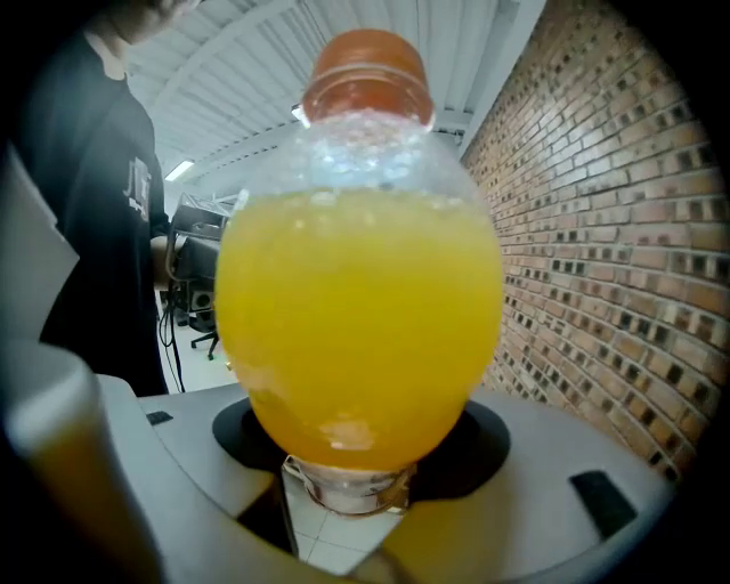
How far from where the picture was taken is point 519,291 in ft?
2.574

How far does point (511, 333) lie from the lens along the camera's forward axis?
804 mm

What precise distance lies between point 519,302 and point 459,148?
7.351ft

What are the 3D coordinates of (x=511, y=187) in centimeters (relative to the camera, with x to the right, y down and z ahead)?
(100.1, -67.2, 84.3)

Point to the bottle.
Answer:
[359, 321]

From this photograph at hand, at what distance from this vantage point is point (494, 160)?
1004 millimetres

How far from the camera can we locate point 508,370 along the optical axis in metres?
0.757

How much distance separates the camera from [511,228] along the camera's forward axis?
0.882 metres

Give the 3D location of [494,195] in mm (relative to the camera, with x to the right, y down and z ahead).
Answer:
(1054, -736, 1082)

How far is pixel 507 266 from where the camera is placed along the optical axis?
3.070 ft

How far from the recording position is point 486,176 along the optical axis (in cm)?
118.0

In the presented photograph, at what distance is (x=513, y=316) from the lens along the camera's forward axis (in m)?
0.811
